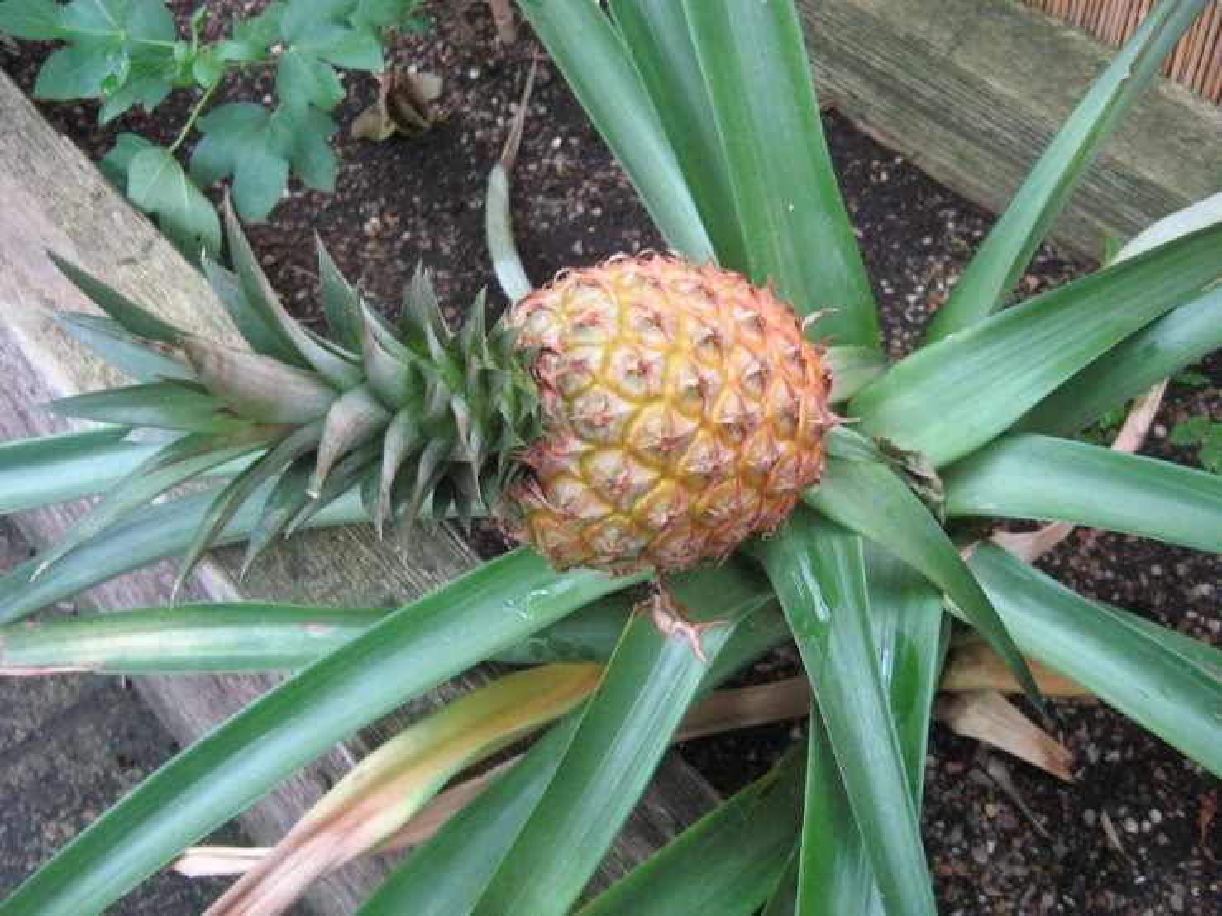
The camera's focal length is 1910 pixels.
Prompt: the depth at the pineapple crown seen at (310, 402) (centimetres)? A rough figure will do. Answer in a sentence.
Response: From the lens, the pineapple crown seen at (310, 402) is about 64 cm away.

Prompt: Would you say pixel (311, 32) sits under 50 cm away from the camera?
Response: no

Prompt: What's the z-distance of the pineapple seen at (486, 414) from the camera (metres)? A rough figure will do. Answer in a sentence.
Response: The pineapple seen at (486, 414) has a depth from the camera of 0.65 m.

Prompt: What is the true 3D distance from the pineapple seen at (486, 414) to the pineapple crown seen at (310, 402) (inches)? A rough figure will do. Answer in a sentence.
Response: The pineapple seen at (486, 414) and the pineapple crown seen at (310, 402) sit about 2 in from each other.

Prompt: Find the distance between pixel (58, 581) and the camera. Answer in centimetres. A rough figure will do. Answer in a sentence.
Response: Pixel (58, 581) is at a depth of 81 cm.

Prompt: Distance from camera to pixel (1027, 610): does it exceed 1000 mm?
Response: no

